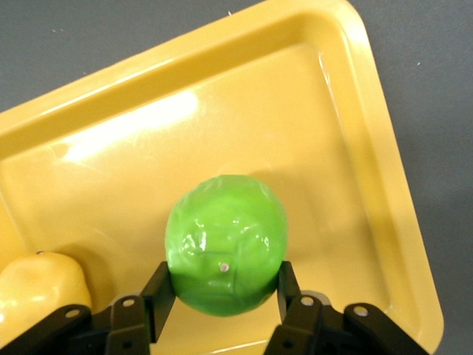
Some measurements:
I'm about to grab the green apple. How wide is it? Reply in plain English.
=> The estimated width of the green apple is 6.0 cm.
I want to know how far the green apple is from the camera. Reply in plain English.
=> The green apple appears at a camera distance of 12.7 cm.
